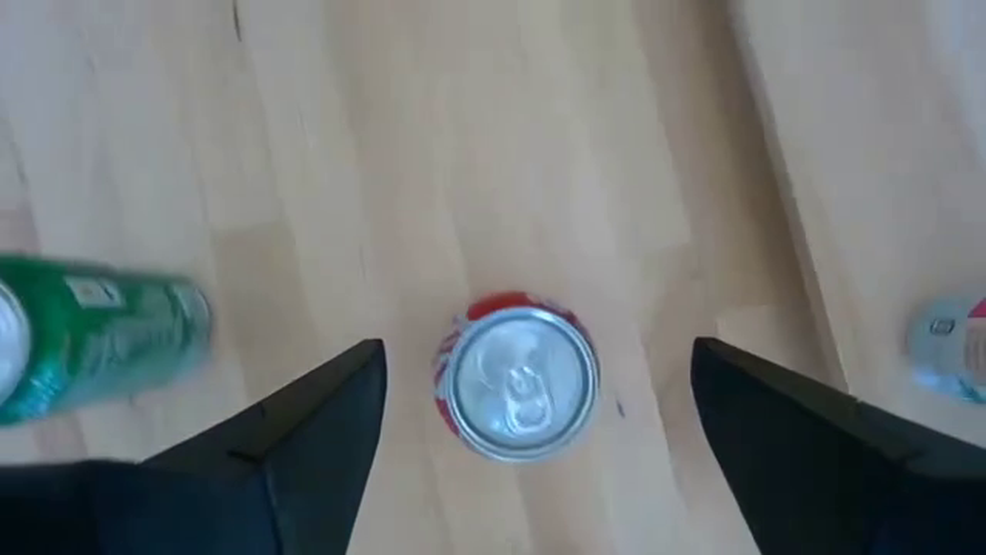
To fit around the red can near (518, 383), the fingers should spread 5.6 cm.
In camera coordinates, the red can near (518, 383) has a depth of 17.4 cm.
